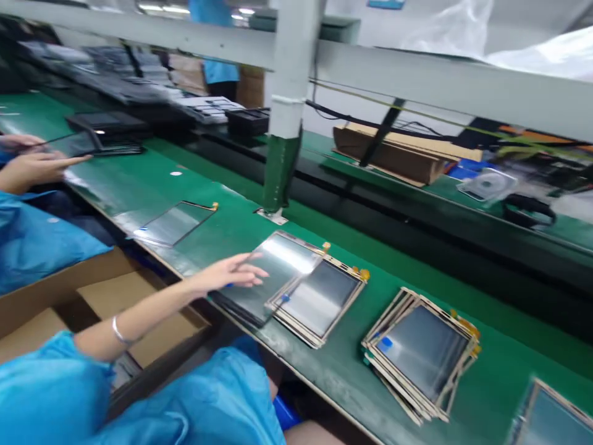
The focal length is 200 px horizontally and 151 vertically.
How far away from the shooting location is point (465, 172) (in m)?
2.53

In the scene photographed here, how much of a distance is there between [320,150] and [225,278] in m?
1.11

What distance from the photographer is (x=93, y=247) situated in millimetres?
601

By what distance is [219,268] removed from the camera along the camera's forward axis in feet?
1.12

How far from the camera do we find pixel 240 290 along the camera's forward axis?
0.41 meters

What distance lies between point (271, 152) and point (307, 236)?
0.964ft

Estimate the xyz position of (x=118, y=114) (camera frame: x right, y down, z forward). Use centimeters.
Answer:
(-84.3, -67.4, 88.9)

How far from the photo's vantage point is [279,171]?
1.401 ft

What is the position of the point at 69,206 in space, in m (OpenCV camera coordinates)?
(-0.805, -0.075, 0.654)

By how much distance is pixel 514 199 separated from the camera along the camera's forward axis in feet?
3.40

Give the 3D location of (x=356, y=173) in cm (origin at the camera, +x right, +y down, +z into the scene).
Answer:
(31.0, -33.8, 104.7)

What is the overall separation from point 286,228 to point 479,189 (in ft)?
3.28

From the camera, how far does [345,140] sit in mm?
1074

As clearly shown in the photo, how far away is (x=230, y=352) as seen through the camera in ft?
1.56

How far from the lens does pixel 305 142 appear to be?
1190mm

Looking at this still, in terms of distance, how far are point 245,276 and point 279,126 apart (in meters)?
0.36
